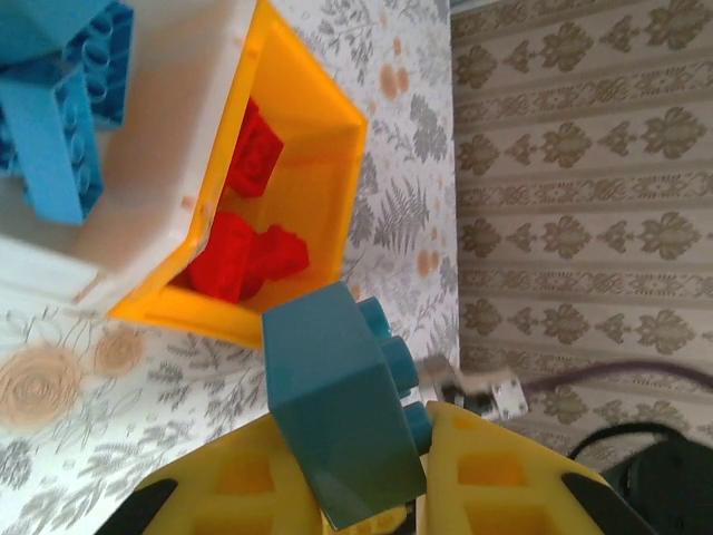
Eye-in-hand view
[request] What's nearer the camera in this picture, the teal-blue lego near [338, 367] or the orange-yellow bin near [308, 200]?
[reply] teal-blue lego
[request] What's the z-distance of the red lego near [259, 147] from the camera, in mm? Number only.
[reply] 309
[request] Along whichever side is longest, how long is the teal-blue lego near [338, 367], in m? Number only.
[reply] 0.041
